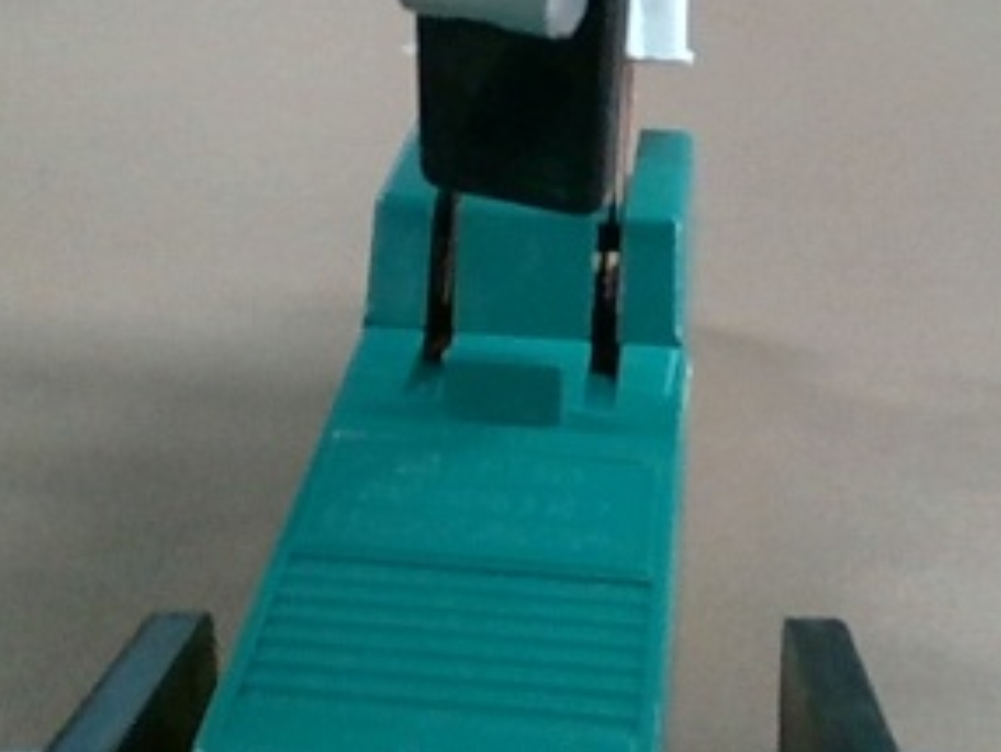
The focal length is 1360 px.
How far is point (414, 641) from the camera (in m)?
0.14
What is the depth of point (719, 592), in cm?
18.3
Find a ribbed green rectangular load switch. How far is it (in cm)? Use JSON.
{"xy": [432, 736], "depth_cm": 12.6}
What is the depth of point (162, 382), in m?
0.22
